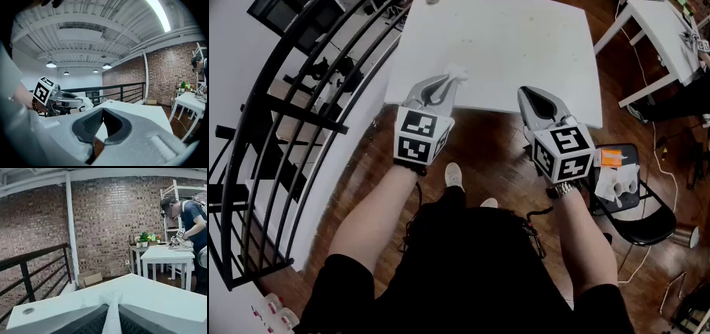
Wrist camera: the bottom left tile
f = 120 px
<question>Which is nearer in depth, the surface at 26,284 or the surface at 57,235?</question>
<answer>the surface at 26,284</answer>
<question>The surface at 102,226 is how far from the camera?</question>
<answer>2.61 m</answer>
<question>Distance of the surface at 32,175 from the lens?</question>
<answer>2.40 m</answer>
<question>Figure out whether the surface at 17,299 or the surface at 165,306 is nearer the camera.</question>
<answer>the surface at 165,306</answer>
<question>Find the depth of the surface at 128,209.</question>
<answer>2.57 m</answer>
